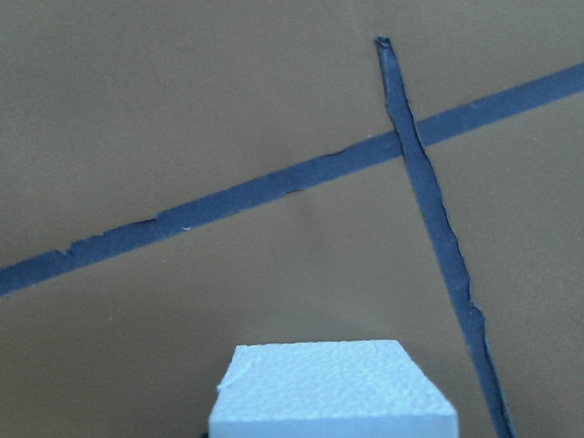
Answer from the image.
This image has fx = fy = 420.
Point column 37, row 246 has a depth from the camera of 15.5 cm.
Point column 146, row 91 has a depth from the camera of 15.4 cm.
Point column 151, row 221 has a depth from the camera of 15.6 cm.
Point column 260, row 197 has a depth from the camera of 15.6 cm.
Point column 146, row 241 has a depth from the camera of 15.6 cm.
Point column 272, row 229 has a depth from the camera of 15.6 cm.
